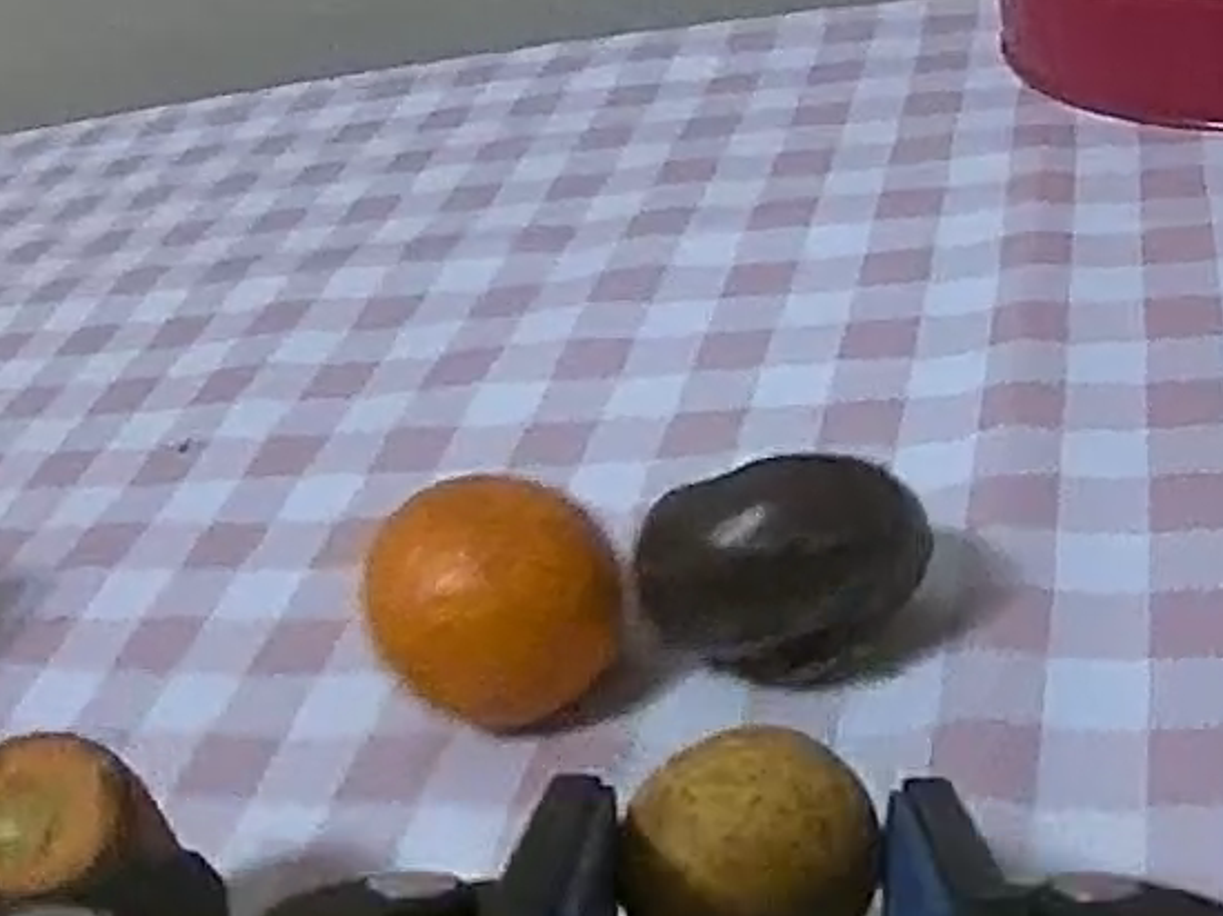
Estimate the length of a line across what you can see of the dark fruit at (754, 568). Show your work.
Physical span ≈ 3.9 cm
Endpoints: (637, 568), (926, 568)
Span in pixels = 926 - 637 = 289 px
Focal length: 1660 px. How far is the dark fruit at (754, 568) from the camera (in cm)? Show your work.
Depth = focal length * physical span / span in pixels = 1660 * 3.9 / 289 = 22.4 cm
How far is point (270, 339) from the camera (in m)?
0.373
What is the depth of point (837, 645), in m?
0.233
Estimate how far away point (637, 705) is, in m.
0.241
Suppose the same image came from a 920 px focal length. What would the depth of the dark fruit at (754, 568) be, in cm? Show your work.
Depth = focal length * physical span / span in pixels = 920 * 3.9 / 289 = 12.4 cm
